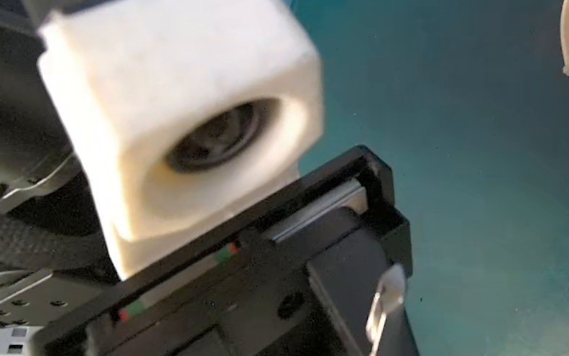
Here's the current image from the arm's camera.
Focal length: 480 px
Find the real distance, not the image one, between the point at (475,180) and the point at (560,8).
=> ~112 millimeters
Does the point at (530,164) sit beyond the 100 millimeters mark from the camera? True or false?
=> true
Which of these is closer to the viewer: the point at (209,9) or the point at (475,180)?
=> the point at (209,9)
